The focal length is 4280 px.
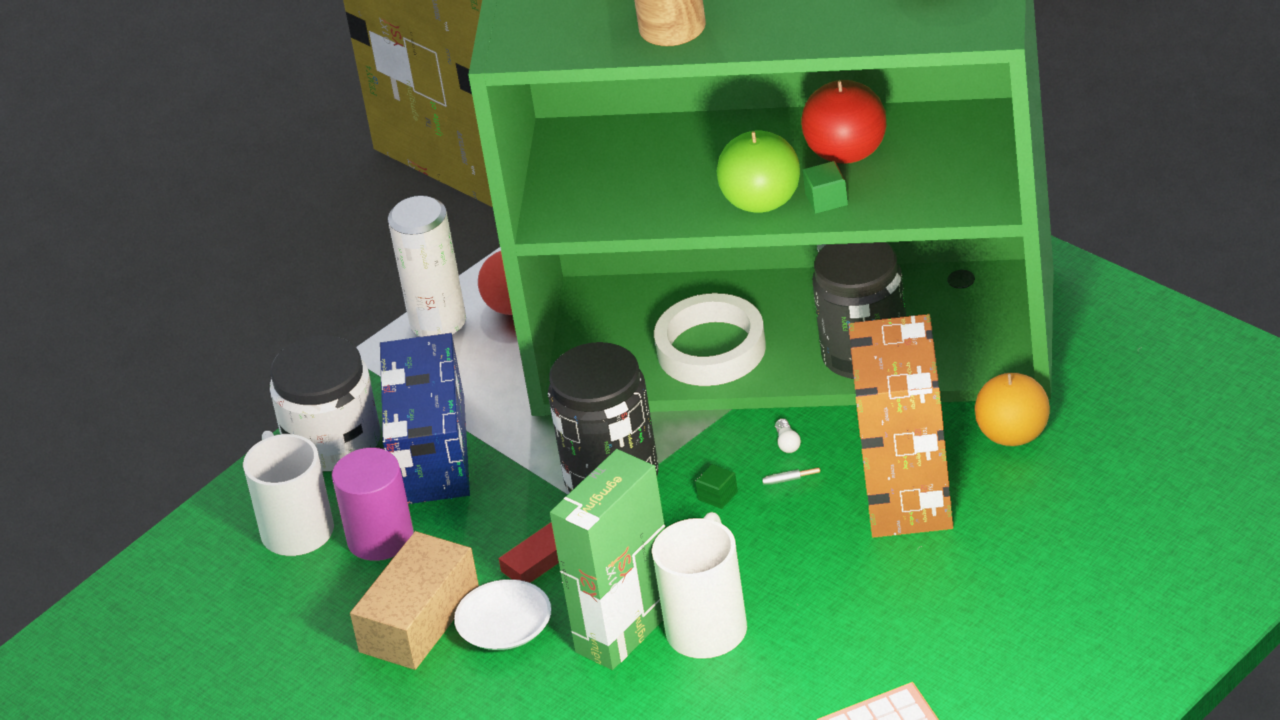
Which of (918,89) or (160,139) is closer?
(918,89)

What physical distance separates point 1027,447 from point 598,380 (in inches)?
15.09

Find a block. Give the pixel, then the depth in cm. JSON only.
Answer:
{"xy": [716, 486], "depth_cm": 370.9}

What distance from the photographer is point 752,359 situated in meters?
3.831

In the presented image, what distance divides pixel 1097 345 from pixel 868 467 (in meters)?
0.316

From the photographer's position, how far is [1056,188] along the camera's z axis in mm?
5456

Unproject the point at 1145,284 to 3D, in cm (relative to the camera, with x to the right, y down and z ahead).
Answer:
(45.9, -6.9, 388.1)

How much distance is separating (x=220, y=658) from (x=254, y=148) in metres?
2.140

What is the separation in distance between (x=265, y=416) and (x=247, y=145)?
55.7cm

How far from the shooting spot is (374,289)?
215.30 inches

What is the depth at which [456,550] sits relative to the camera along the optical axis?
365.3 centimetres

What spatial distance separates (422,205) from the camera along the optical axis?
387.7cm

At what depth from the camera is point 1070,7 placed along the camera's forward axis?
574.1cm

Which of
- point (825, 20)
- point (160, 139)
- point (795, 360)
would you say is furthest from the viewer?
point (160, 139)

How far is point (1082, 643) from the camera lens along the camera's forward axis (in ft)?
11.639

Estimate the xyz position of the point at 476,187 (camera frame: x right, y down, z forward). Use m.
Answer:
(-0.213, -0.224, 5.560)

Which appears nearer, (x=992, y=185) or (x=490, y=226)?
(x=992, y=185)

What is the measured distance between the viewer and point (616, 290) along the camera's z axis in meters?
3.943
